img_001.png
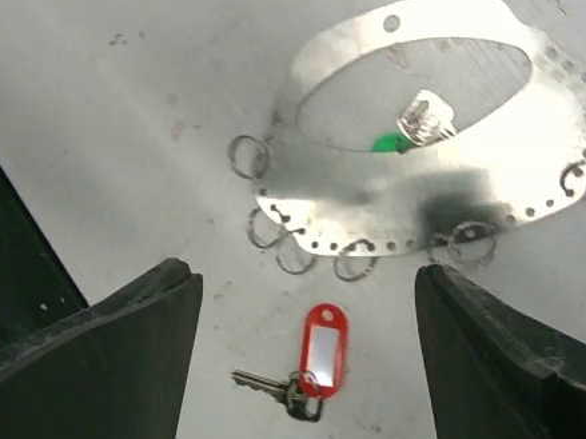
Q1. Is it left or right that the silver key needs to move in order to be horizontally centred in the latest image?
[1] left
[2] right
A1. 1

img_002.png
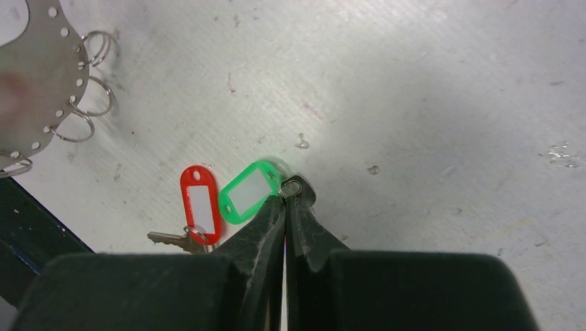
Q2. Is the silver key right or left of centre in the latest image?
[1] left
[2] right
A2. 1

